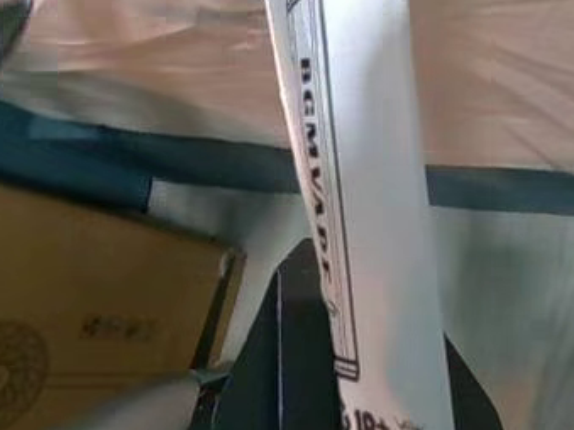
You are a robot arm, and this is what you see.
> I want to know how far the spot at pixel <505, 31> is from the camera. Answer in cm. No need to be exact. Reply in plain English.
The estimated depth of the spot at pixel <505, 31> from the camera is 24 cm.
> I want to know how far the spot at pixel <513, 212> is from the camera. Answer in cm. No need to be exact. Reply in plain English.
The estimated depth of the spot at pixel <513, 212> from the camera is 59 cm.
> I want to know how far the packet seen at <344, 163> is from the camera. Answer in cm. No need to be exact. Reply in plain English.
The estimated depth of the packet seen at <344, 163> from the camera is 6 cm.
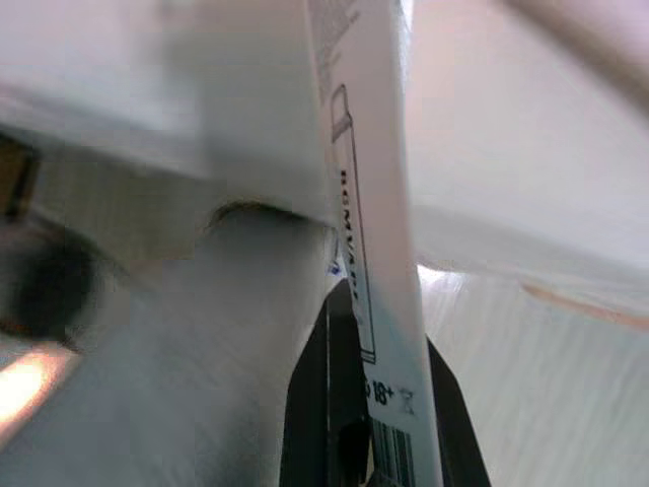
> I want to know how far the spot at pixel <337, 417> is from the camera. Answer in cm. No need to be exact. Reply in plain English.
The estimated depth of the spot at pixel <337, 417> from the camera is 6 cm.
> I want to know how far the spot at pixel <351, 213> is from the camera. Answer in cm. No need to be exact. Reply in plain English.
The estimated depth of the spot at pixel <351, 213> from the camera is 6 cm.
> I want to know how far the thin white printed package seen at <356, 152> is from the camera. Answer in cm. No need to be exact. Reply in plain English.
The estimated depth of the thin white printed package seen at <356, 152> from the camera is 6 cm.
